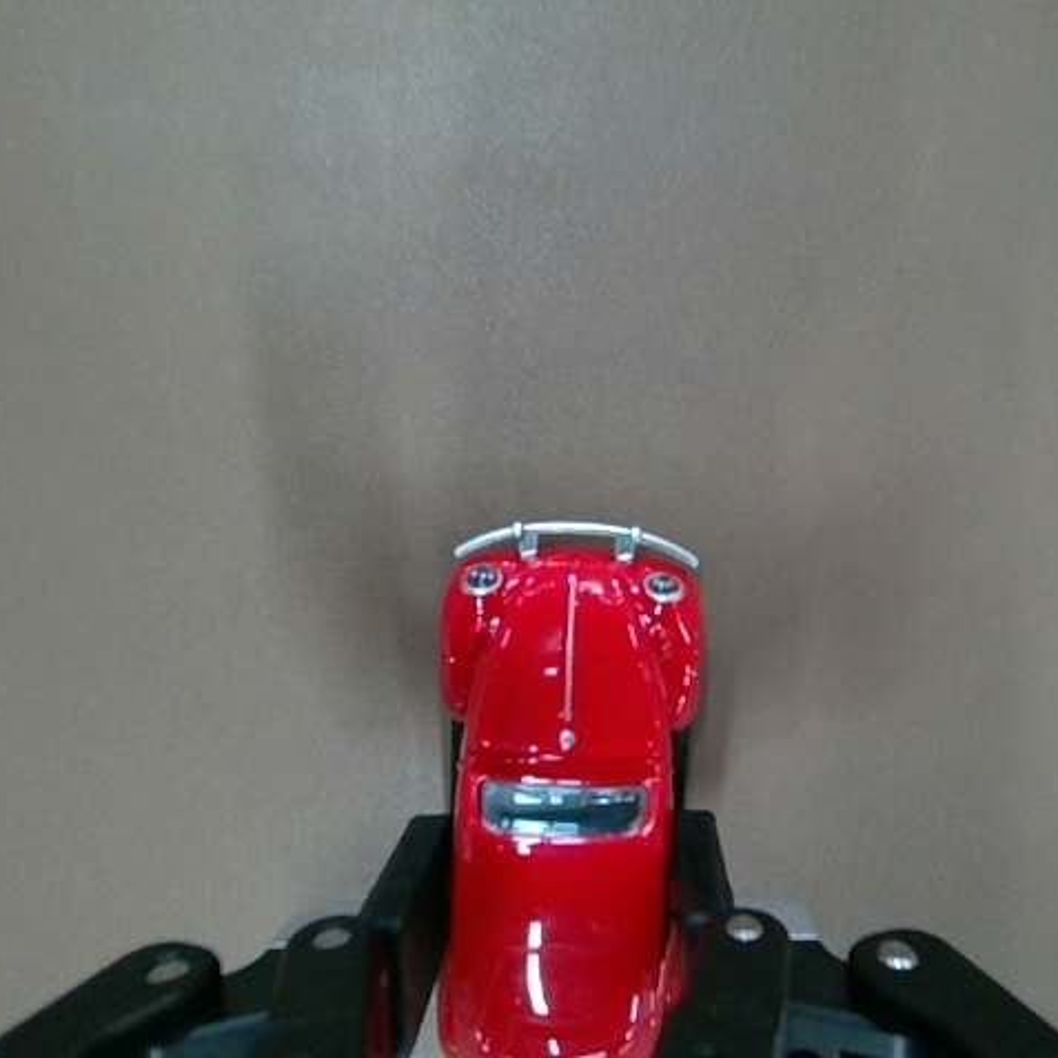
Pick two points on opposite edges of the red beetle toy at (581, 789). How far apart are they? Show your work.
Real size ~ 3.6 cm
Opposite edges: (454, 789), (681, 790)
Size in the image = sqrt((681 - 454)**2 + (790 - 789)**2) = 227 px
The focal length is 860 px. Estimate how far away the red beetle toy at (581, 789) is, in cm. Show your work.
Depth = focal length * real size / size in the image = 860 * 3.6 / 227 = 13.6 cm
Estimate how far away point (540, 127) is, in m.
0.151
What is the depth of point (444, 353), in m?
0.156
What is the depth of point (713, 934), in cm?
11.5
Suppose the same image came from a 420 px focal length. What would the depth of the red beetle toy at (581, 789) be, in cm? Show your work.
Depth = focal length * real size / size in the image = 420 * 3.6 / 227 = 6.7 cm
